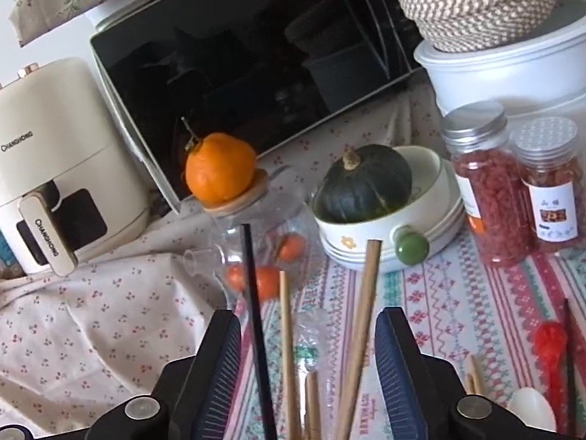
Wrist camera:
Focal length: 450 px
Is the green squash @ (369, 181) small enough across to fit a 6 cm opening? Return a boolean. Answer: False
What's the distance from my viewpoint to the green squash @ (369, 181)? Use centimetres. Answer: 45.3 cm
